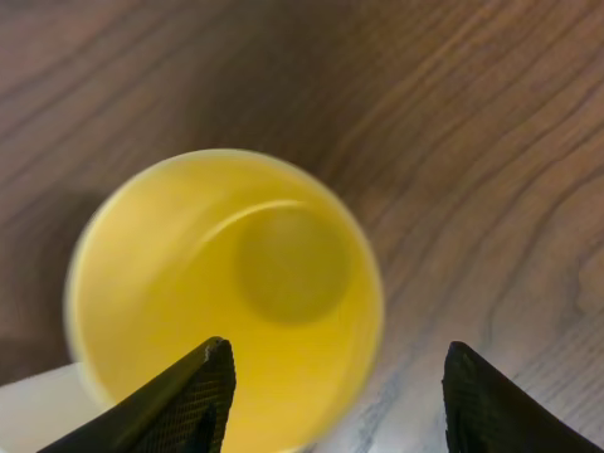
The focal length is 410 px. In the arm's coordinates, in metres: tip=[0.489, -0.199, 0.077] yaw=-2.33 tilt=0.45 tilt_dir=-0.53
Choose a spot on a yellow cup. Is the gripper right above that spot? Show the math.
Yellow cup: at (224, 251)
Going straight down, the gripper lands at: (354, 310)
Gap right in the picture ≈ -0.054 m
Gap up in the picture ≈ 0.025 m
Picture right, in the arm's axes = (cos(yaw), sin(yaw)) = (cos(-2.33), sin(-2.33)) = (-0.688, -0.725)
Picture up, in the arm's axes = (-sin(yaw), cos(yaw)) = (0.725, -0.688)
Move = gap right · picture right + gap up · picture up = -0.054 · (-0.688, -0.725) + 0.025 · (0.725, -0.688) = (0.055, 0.022) m
Target = tip + move = (0.489, -0.199) + (0.055, 0.022) = (0.544, -0.177) m
Distance to move = √(0.055² + 0.022²) = 0.059 m
Lined up (within 0.02 m)? 0.059 ≥ 0.02, so no
